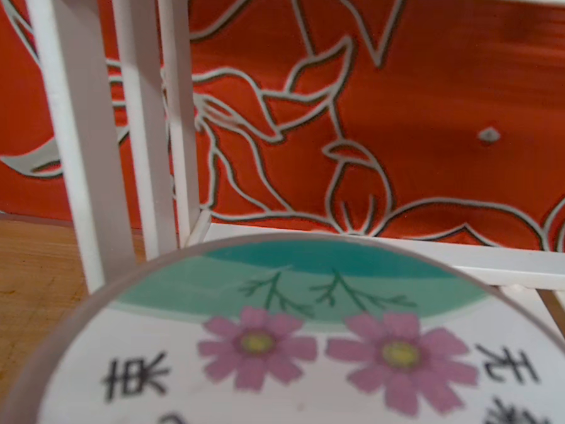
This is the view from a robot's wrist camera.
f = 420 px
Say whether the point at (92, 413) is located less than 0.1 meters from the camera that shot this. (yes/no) Yes.
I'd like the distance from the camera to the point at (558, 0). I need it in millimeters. 82
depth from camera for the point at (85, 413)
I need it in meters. 0.065
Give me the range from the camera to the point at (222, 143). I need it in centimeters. 44.4
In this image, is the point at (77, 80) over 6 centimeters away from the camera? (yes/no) Yes.
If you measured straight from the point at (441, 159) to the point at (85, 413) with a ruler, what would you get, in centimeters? 41.1
